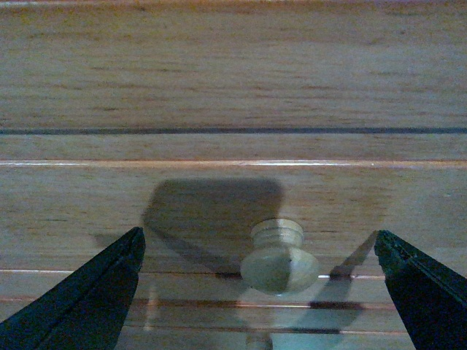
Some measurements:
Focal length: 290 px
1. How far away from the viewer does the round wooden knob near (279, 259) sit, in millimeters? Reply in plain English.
Estimated at 85 millimetres.
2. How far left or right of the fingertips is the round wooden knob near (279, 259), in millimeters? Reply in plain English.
5 millimetres right or so.
